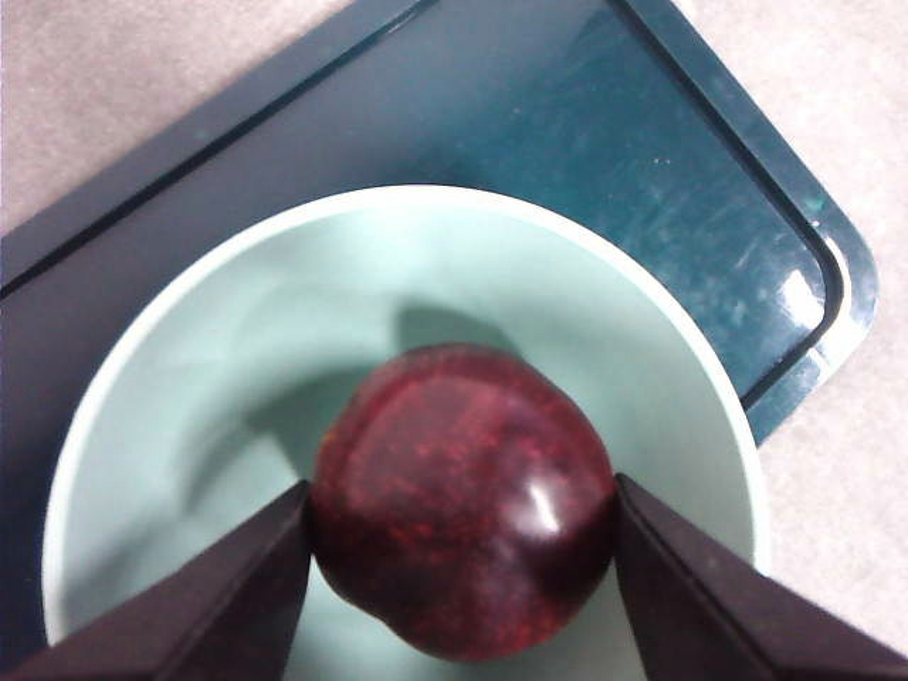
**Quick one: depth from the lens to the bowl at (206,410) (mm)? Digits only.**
143

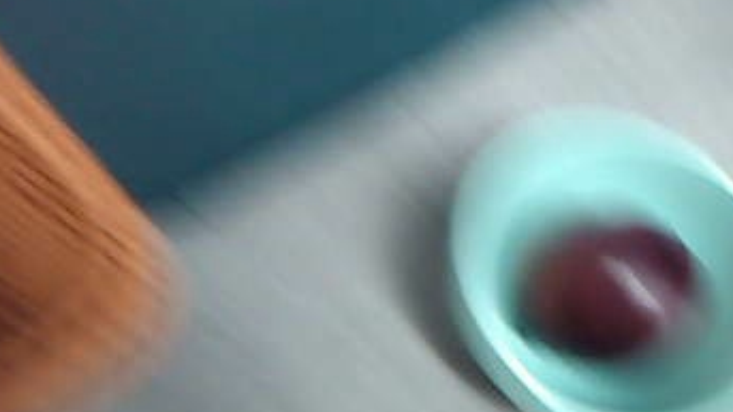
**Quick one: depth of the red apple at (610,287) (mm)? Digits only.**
325

